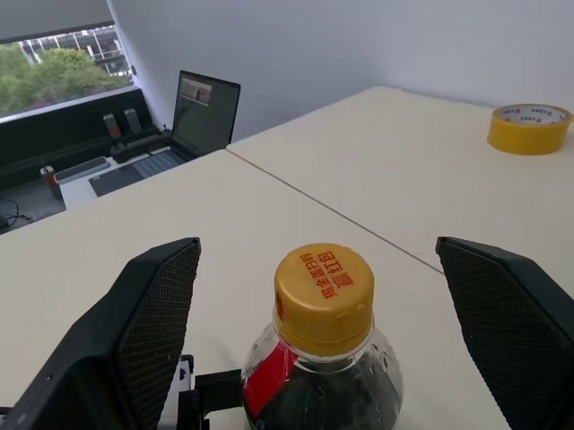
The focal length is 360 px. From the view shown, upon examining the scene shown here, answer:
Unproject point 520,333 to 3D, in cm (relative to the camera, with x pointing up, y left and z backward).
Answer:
(-2.4, -4.6, -6.8)

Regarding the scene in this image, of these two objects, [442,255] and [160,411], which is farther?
[442,255]

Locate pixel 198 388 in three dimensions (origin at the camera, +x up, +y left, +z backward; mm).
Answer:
(-81, 40, -162)

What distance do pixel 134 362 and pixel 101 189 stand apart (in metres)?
0.882

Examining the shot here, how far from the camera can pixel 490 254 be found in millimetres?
80

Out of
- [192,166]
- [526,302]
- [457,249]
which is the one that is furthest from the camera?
[192,166]

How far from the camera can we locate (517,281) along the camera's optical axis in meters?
0.070

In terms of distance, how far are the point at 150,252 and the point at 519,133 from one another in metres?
0.538

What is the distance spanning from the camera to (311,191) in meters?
0.471

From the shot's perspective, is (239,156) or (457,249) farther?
(239,156)

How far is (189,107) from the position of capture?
39.95 inches

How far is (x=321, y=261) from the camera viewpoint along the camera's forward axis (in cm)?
10.2

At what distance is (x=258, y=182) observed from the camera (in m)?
0.515

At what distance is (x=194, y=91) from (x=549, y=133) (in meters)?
0.846

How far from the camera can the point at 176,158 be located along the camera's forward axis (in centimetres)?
92.3

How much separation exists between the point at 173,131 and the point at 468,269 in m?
1.097

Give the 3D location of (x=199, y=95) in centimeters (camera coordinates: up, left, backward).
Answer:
(33.3, 23.5, -98.1)

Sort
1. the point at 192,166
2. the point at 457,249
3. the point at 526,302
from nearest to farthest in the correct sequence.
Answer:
the point at 526,302, the point at 457,249, the point at 192,166

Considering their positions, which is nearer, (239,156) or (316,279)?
(316,279)

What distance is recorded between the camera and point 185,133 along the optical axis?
3.374 ft

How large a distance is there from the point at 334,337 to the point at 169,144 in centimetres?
100.8

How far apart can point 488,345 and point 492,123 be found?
0.526 m

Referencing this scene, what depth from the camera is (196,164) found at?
60.4 centimetres
